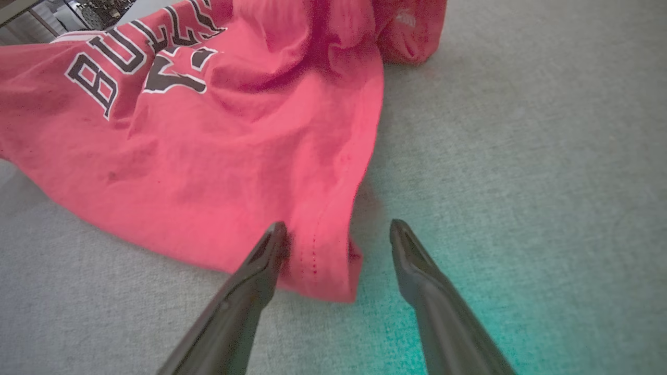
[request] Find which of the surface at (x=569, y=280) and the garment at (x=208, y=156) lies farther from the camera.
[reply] the garment at (x=208, y=156)
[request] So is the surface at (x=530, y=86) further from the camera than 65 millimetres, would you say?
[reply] yes
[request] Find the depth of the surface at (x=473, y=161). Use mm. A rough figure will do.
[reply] around 120 millimetres
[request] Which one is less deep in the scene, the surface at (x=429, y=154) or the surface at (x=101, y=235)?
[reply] the surface at (x=429, y=154)
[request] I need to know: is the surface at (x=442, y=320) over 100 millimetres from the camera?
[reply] no
